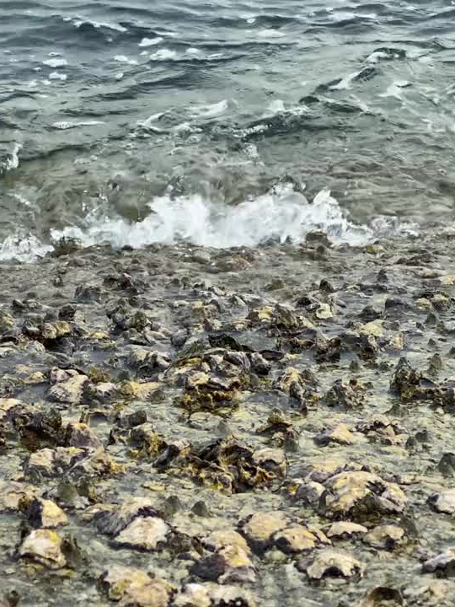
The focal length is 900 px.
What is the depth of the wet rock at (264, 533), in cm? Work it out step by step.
Edges: (249, 546), (282, 513)
Real size: about 25.7 cm
Size in the image = sqrt((282 - 249)^2 + (546 - 513)^2) = 47 px
Depth = focal length * real size / size in the image = 900 * 25.7 / 47 = 492.1 cm
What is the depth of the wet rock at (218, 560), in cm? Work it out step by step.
Edges: (189, 567), (255, 567)
Real size: about 34.2 cm
Size in the image = 255 - 189 = 66 px
Depth = focal length * real size / size in the image = 900 * 34.2 / 66 = 466.4 cm
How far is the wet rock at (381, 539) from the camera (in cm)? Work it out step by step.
Edges: (363, 537), (405, 537)
Real size: about 23.3 cm
Size in the image = 405 - 363 = 42 px
Depth = focal length * real size / size in the image = 900 * 23.3 / 42 = 499.3 cm
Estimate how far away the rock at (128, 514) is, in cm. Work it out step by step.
Edges: (97, 529), (152, 501)
Real size: about 35.1 cm
Size in the image = sqrt((152 - 97)^2 + (529 - 501)^2) = 62 px
Depth = focal length * real size / size in the image = 900 * 35.1 / 62 = 509.5 cm
